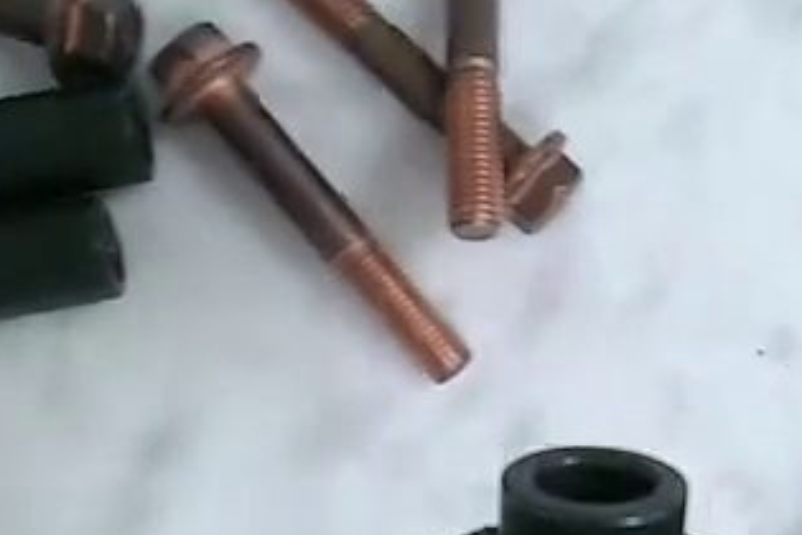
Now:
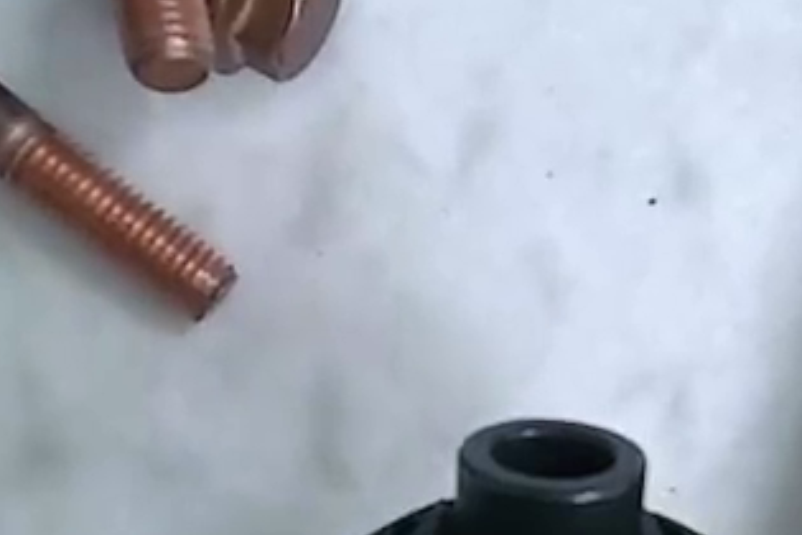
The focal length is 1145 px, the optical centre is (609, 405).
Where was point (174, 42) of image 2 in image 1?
[481, 215]
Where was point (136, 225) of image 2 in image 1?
[417, 315]
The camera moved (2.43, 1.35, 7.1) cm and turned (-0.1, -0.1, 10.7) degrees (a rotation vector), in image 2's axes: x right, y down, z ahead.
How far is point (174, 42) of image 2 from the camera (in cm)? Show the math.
Same point in image 1: (481, 215)
Lens distortion: small
With the camera's turn undone = (481, 215) rotated by (0.1, 0.1, -10.7) degrees = (450, 240)
Parallax in x = 450 - 174 = 276 px
Pixels from centre = 450 - 609 = -159 px
Depth = (focal length × move right - pixels from centre × move ahead) / parallax = (1145 × 2.43 - (-159) × 7.1) / 276 = (2782.35 - (-1128.9)) / 276 = 3911.25 / 276 = 14.2 cm
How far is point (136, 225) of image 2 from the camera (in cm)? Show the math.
Same point in image 1: (417, 315)
Lens distortion: small
With the camera's turn undone = (417, 315) rotated by (0.1, 0.1, -10.7) degrees = (405, 350)
Parallax in x = 405 - 136 = 269 px
Pixels from centre = 405 - 609 = -204 px
Depth = (focal length × move right - pixels from centre × move ahead) / parallax = (1145 × 2.43 - (-204) × 7.1) / 269 = (2782.35 - (-1448.4)) / 269 = 4230.75 / 269 = 15.7 cm
